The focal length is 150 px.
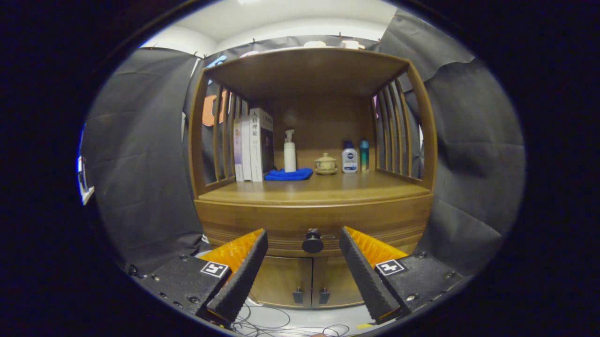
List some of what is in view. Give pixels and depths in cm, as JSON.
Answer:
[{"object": "white pump bottle", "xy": [290, 152], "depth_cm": 56.0}, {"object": "blue cloth", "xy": [289, 175], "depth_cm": 47.5}, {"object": "small lidded cup", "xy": [326, 164], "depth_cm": 52.5}, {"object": "closed drawer", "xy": [281, 224], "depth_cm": 26.8}, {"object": "countertop stand upright books", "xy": [253, 145], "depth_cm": 44.5}]

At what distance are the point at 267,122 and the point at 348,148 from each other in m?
0.323

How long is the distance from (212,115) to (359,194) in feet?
3.504

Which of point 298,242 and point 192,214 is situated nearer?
point 298,242

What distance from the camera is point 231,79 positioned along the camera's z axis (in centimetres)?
33.7

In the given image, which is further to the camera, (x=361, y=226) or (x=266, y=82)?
(x=266, y=82)

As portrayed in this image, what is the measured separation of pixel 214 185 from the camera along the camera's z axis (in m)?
0.351

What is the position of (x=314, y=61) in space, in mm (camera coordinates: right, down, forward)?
(27, -328, 286)

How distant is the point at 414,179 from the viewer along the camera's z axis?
0.310m

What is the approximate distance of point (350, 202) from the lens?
0.853 feet

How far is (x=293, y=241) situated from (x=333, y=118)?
52.2cm

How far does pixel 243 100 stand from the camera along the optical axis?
509 millimetres

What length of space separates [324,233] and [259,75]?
0.502 m

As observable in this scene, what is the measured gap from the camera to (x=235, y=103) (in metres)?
0.452

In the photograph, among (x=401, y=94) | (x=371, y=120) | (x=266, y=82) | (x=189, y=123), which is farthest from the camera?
(x=371, y=120)

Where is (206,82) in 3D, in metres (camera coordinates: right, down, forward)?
(-0.259, -0.270, 0.264)

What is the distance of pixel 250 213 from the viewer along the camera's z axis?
269 millimetres

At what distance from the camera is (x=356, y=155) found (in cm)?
55.0
